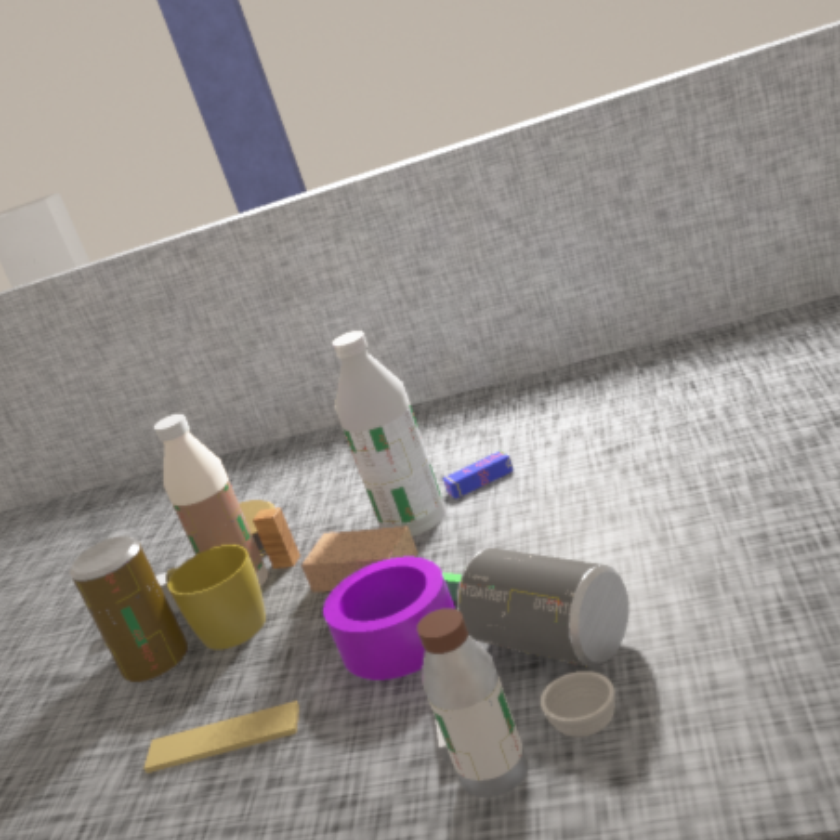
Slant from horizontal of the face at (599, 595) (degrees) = 90
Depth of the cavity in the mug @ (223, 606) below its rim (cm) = 6.4
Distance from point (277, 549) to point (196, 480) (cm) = 12.0
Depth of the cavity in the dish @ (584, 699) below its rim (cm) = 1.7
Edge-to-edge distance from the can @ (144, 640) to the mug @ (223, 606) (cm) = 0.6
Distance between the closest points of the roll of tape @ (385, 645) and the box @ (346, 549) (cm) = 3.0
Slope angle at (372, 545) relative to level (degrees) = 0
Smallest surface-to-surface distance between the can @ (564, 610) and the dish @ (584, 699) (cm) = 0.8
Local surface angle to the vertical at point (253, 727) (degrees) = 89
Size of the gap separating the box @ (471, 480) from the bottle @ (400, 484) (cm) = 1.3
